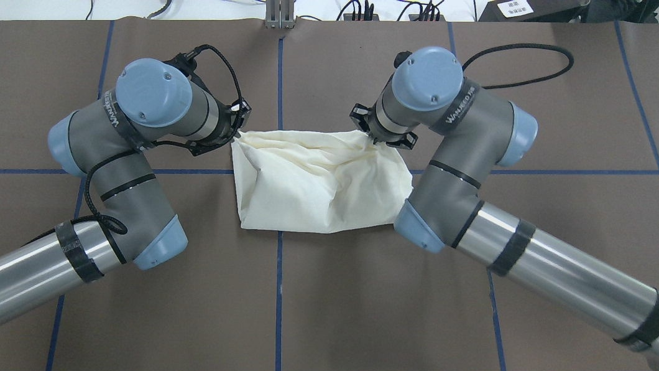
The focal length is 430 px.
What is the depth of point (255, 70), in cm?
98.9
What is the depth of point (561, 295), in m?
0.521
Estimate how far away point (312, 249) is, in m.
0.839
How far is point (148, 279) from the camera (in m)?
0.819
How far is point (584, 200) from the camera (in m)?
0.887
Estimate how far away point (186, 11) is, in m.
1.189
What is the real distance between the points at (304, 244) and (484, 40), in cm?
66.8
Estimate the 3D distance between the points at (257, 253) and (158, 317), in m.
0.214
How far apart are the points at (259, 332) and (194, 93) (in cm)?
44.0
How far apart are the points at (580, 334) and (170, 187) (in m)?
0.825
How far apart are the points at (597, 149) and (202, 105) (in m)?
0.850
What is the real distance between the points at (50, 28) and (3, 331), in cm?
69.8
